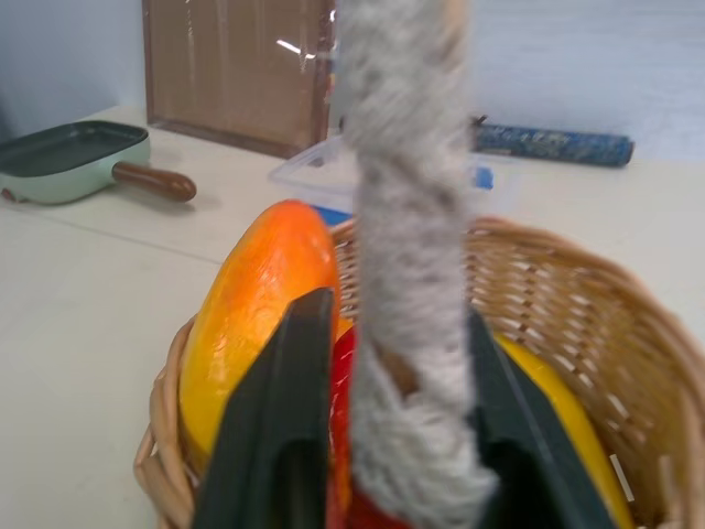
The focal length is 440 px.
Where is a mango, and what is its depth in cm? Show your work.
Location: (282, 259)
Endpoints: (179, 399), (332, 241)
Apparent span = √((332 − 179)² + (399 − 241)²) = 220 px
True span ≈ 7.8 cm
Depth = focal length × true span ÷ apparent span = 440 × 7.8 ÷ 220 = 15.6 cm
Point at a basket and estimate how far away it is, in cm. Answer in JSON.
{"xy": [559, 300], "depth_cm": 21.0}
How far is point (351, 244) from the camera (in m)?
0.212
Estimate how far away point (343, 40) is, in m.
0.068
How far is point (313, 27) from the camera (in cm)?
53.5
